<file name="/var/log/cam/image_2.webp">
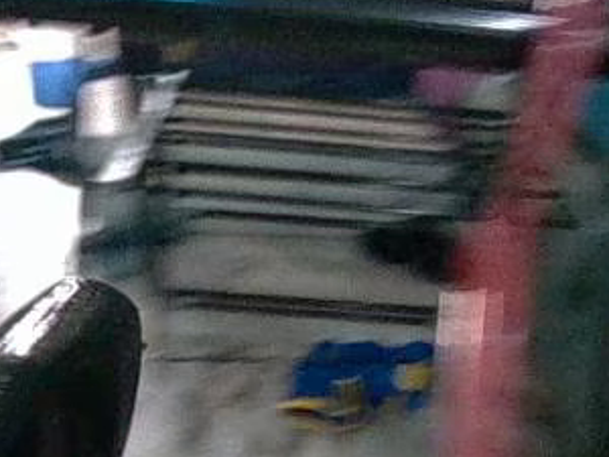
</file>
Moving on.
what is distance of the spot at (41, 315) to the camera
Approximately 8.6 centimetres.
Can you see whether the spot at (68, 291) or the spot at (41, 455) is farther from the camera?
The spot at (68, 291), it's more distant.
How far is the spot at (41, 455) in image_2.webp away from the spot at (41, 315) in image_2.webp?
About 1.9 centimetres apart.
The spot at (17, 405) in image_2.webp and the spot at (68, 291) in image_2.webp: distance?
Approximately 2.6 centimetres.
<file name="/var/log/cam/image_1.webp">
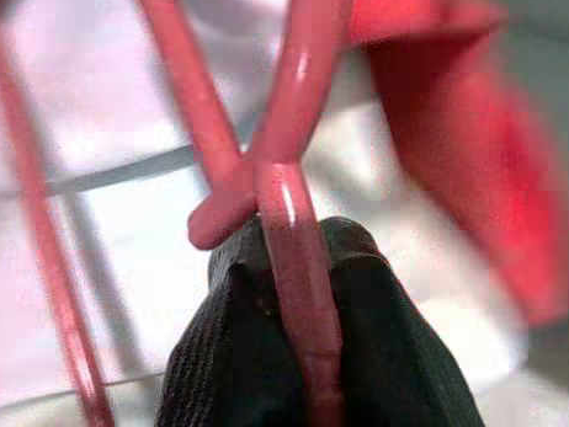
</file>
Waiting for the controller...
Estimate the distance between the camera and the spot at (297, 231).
Close to 6.5 centimetres.
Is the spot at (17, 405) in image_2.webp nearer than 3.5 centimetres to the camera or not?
no
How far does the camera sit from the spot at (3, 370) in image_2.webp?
It's roughly 7.3 centimetres from the lens.
